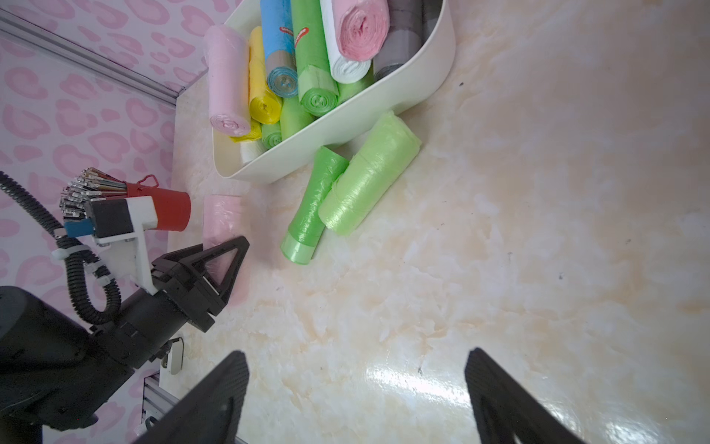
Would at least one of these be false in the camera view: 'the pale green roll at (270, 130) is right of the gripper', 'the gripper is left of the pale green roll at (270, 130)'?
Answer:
yes
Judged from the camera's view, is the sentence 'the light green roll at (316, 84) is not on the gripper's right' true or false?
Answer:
true
